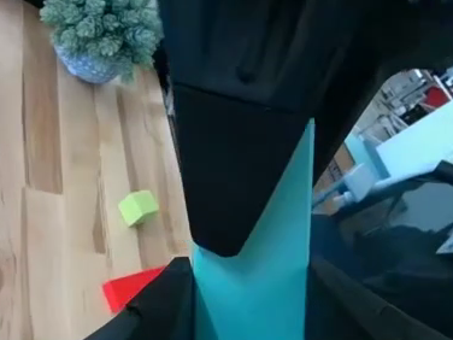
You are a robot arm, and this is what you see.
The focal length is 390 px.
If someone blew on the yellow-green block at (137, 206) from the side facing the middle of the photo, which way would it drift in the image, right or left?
left
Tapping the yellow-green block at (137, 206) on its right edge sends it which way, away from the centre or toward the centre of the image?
away from the centre
